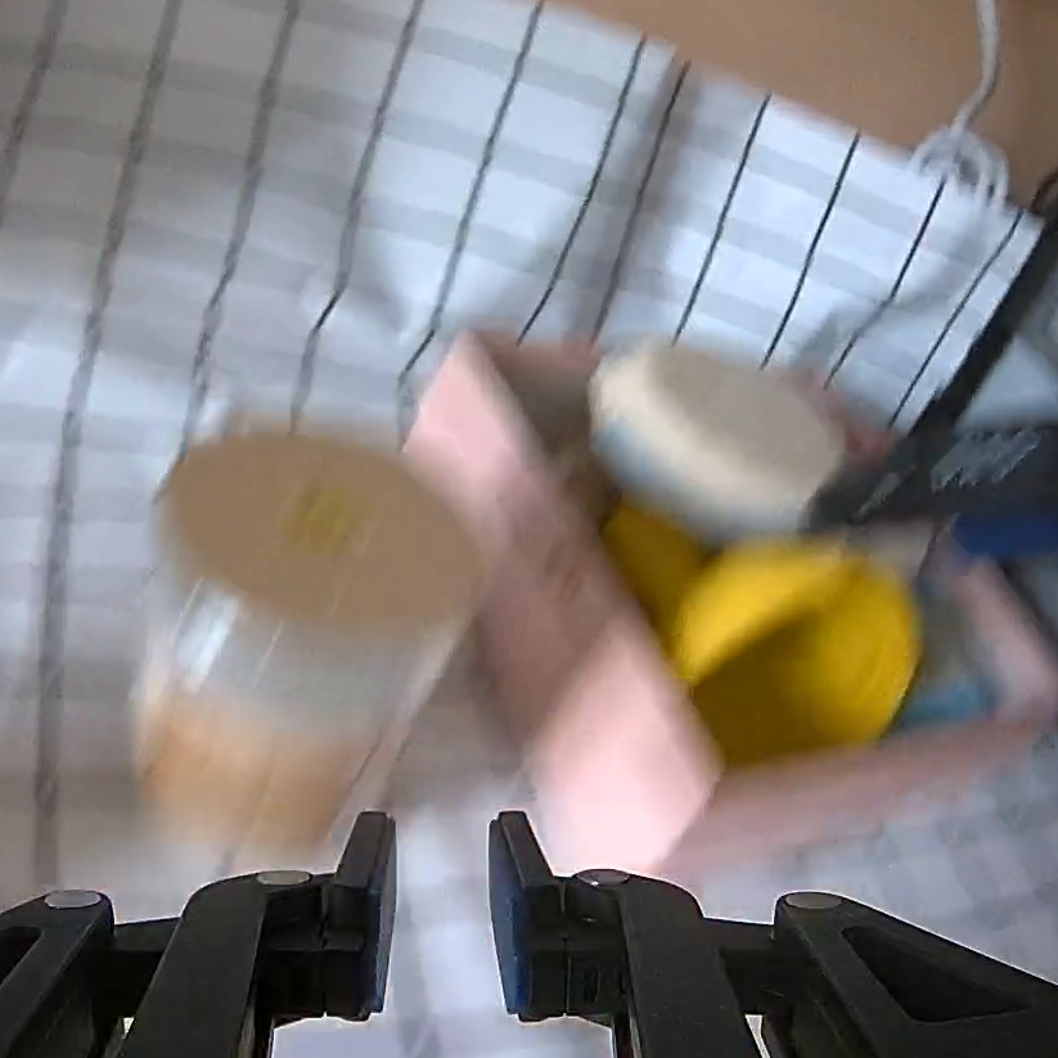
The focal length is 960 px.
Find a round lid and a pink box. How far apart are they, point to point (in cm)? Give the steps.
Round lid: at (316, 527), depth ≈ 20.2 cm
Pink box: at (624, 765), depth ≈ 25.6 cm
Difference in the image plane ≈ 9.7 cm
Depth difference = 25.6 − 20.2 = 5.4 cm
Straight-line distance = √(difference in the image plane² + depth difference²) = √(9.7² + 5.4²) = 11.1 cm
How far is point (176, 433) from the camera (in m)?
0.357
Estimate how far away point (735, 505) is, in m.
0.304
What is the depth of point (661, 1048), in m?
0.067
